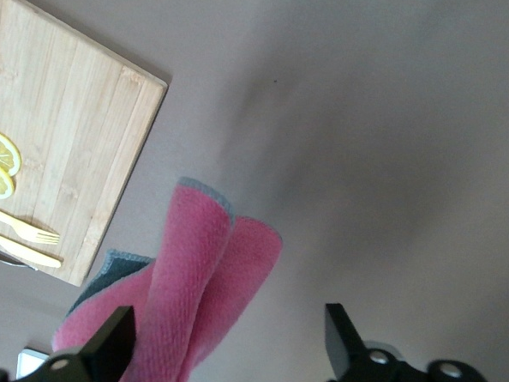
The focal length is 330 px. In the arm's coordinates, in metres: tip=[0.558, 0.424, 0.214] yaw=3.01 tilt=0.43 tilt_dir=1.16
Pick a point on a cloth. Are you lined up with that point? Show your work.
Cloth: at (188, 294)
Going straight down, the gripper lands at: (266, 143)
Error right in the image ≈ -0.019 m
Error up in the image ≈ 0.014 m, ignoring height (the point only appears below the landing spot because of the viewpoint)
Image right, in the arm's axes = (cos(yaw), sin(yaw)) = (cos(3.01), sin(3.01)) = (-0.991, 0.131)
Image up, in the arm's axes = (-sin(yaw), cos(yaw)) = (-0.131, -0.991)
Move = error right × image right + error up × image up = -0.019 × (-0.991, 0.131) + 0.014 × (-0.131, -0.991) = (0.017, -0.016) m
New position = tip + move = (0.558, 0.424) + (0.017, -0.016) = (0.575, 0.408) m
Length of the move = √(0.017² + (-0.016)²) = 0.023 m
Lined up (within 0.02 m)? 0.023 ≥ 0.02, so no
